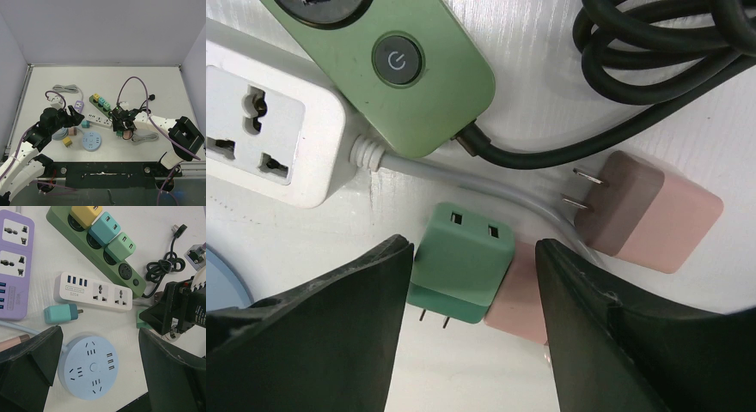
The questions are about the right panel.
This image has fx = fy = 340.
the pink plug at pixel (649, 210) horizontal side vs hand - right
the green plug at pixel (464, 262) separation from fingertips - 1 centimeter
